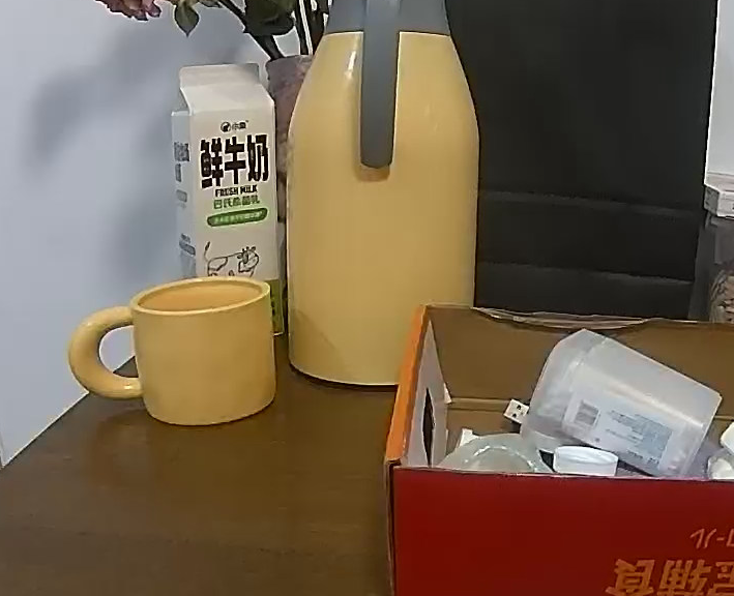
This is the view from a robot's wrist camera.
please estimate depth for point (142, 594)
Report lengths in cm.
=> 31.6 centimetres.
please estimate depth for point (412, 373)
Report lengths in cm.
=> 36.7 centimetres.
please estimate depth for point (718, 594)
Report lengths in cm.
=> 27.3 centimetres.
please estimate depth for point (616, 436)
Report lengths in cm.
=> 34.0 centimetres.
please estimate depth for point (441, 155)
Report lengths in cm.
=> 51.5 centimetres.
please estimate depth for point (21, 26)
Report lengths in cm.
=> 80.4 centimetres.
